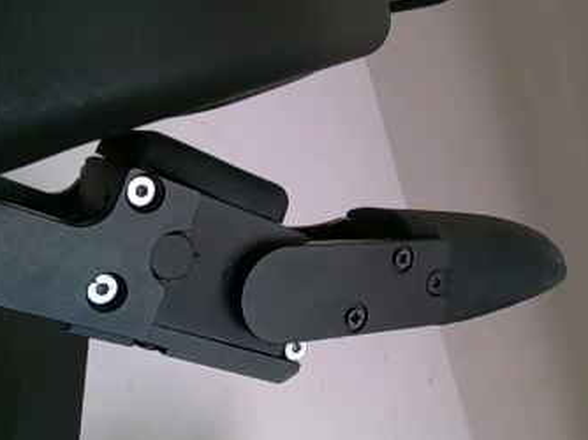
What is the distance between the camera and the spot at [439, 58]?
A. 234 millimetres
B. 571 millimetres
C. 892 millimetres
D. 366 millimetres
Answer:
B
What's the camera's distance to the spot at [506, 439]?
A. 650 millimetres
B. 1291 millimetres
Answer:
A
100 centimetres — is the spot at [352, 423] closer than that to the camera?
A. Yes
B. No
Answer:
A
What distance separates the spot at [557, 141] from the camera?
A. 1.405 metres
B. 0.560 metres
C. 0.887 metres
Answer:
B
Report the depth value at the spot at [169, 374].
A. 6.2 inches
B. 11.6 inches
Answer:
B
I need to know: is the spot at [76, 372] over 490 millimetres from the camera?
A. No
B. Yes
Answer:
A
